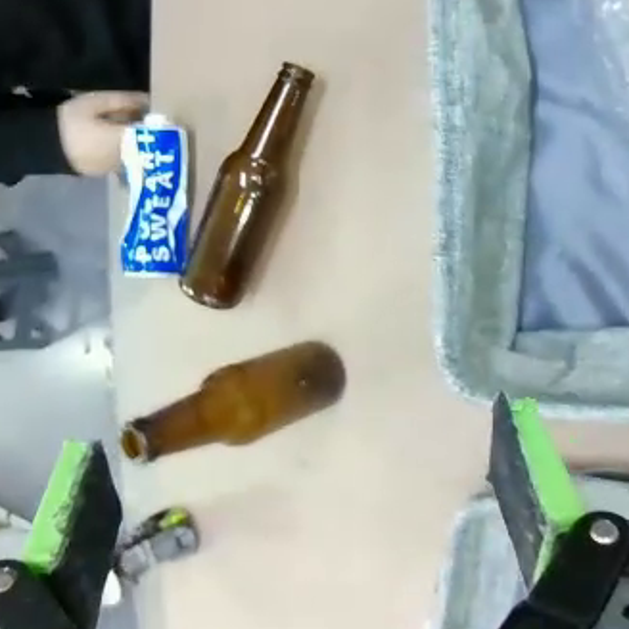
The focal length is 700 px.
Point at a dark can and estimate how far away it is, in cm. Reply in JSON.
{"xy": [158, 545], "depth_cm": 58.1}
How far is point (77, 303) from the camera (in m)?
2.086
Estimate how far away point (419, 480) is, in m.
0.480
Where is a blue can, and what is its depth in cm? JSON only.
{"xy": [152, 198], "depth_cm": 56.7}
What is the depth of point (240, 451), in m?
0.576
